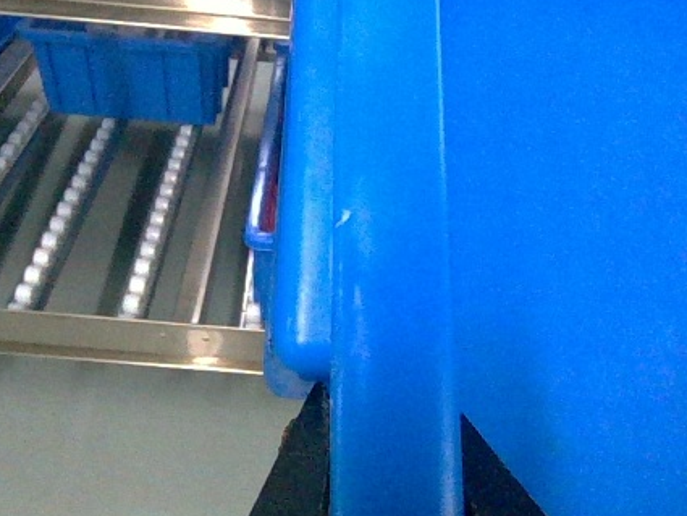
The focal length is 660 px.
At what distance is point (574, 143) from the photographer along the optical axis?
0.27 meters

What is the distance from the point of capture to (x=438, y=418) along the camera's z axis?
7.4cm

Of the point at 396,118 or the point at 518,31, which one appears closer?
the point at 396,118

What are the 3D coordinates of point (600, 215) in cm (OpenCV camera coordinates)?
(10.1, -1.7, 26.1)

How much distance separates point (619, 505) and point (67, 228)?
3.165ft

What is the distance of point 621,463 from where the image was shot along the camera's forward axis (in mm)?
226

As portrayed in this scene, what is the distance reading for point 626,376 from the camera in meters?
0.24

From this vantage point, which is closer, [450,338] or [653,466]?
[450,338]

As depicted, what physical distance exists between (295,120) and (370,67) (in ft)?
0.04

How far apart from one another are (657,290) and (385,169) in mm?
208

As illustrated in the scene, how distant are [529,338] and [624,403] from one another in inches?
1.59

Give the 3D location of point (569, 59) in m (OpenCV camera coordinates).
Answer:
(0.097, -0.086, 0.284)

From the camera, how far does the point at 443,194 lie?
0.267 ft

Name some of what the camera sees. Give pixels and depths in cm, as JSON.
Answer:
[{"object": "blue crate", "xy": [385, 258], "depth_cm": 7.9}, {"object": "smaller blue box", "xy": [126, 75], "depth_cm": 108.0}]

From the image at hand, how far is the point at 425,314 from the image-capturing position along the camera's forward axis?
0.08 meters

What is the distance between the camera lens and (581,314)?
0.808 feet

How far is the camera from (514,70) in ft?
0.92

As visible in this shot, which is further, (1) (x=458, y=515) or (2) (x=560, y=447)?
(2) (x=560, y=447)
